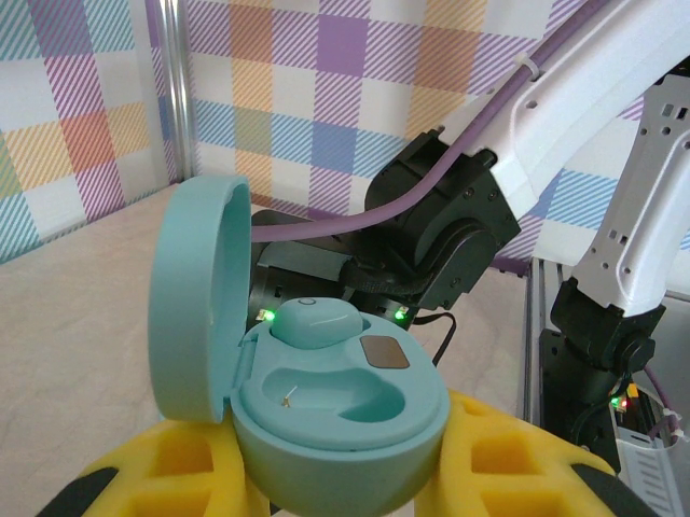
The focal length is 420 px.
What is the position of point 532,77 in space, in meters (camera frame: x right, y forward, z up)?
(0.105, 0.228, 0.100)

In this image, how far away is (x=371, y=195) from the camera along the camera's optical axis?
268mm

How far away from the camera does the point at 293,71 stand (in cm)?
76.2

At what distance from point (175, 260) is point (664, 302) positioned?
2.668 feet

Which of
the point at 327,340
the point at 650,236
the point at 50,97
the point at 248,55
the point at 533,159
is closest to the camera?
the point at 327,340

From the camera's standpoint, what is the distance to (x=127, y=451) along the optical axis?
63mm

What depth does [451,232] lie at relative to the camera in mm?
222

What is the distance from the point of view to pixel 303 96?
0.778 metres

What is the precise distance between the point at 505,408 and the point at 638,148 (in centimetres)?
28.6

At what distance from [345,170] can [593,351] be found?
0.540 m

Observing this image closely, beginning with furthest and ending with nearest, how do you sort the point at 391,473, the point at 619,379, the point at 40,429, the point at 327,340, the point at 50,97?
1. the point at 50,97
2. the point at 619,379
3. the point at 40,429
4. the point at 327,340
5. the point at 391,473

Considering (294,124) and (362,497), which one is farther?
(294,124)

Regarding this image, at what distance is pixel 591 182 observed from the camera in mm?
661

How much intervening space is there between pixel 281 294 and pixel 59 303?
18.21 inches

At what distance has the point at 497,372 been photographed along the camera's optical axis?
1.650ft

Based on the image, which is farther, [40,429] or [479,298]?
[479,298]

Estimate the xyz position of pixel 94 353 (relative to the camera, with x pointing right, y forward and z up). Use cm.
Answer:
(-27.6, 47.3, -10.6)

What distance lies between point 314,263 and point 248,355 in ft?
0.460

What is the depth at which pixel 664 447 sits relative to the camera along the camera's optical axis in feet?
1.417

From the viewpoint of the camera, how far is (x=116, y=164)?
2.540 feet

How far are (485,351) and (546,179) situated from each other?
34.1cm

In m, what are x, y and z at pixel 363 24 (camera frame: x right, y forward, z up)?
(0.041, 0.682, 0.383)

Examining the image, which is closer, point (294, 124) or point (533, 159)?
point (533, 159)
